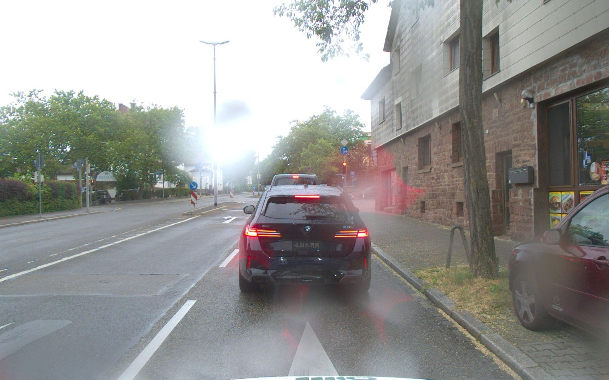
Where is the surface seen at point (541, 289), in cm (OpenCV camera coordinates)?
(226, 96, 498)

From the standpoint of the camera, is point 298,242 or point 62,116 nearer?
point 298,242

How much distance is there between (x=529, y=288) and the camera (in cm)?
522

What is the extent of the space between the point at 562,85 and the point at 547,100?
0.78m

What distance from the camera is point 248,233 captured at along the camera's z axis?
663 centimetres

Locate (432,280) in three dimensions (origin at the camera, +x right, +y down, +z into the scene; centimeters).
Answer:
(187, 135, 779)

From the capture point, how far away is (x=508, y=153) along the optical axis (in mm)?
13192

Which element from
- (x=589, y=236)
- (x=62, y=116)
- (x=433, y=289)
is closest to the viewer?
(x=589, y=236)

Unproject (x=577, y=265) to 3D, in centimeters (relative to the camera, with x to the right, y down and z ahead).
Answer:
(226, 63, 432)

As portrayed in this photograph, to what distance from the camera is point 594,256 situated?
4180 millimetres

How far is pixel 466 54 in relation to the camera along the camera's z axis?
7.32 metres

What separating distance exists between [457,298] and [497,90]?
8.23 metres

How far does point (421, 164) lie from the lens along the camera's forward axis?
66.9 feet

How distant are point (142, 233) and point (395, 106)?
41.1 ft

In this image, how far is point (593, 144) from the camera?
9870 millimetres

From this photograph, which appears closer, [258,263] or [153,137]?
[258,263]

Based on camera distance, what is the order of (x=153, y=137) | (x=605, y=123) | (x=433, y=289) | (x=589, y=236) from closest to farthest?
(x=589, y=236) < (x=433, y=289) < (x=605, y=123) < (x=153, y=137)

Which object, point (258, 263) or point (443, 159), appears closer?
point (258, 263)

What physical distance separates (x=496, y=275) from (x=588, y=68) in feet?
15.9

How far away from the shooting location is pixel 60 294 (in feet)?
23.5

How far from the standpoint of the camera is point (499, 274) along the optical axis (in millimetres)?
6777

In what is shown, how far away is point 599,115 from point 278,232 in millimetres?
7482

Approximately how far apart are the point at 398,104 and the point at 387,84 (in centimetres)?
209
